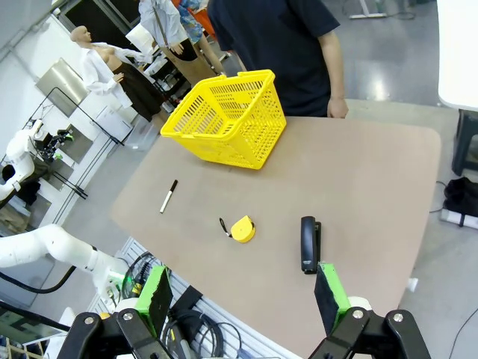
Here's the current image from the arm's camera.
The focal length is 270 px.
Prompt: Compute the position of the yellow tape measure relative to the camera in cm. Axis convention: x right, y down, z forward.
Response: (1.0, 11.5, 66.6)

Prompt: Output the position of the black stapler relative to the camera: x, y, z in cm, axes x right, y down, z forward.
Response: (14.8, 8.9, 53.8)

